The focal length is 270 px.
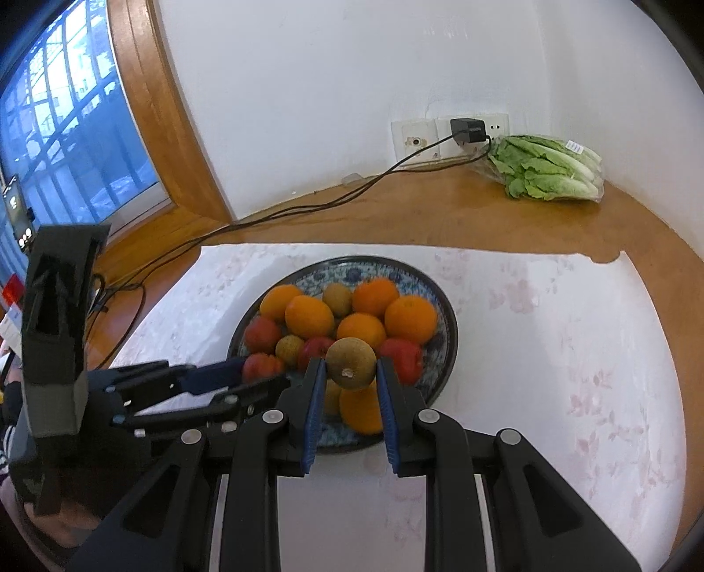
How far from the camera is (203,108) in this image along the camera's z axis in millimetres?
327

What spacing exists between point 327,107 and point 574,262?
43.1 cm

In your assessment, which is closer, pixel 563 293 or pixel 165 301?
pixel 563 293

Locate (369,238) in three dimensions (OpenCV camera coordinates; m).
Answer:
(0.019, -0.068, 0.324)

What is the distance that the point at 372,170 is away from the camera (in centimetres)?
47.3

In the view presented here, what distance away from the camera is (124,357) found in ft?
0.83

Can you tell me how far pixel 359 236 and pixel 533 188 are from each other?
27.0 cm

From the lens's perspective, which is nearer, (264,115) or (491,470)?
(491,470)

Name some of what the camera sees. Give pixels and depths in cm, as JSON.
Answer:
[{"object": "small brown kiwi", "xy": [351, 363], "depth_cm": 11.5}, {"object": "plate", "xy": [449, 348], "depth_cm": 16.6}]

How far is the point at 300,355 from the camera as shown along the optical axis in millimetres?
175

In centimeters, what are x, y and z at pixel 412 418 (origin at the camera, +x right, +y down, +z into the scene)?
(1.9, 3.9, 7.9)

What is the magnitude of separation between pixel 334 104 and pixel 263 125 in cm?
12.7

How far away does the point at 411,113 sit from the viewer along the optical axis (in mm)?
408

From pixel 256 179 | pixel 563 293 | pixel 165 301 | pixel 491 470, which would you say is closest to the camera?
pixel 491 470

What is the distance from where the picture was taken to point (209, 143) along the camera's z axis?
371mm

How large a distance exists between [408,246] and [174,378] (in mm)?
248

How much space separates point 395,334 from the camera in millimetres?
170

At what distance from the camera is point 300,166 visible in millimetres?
448
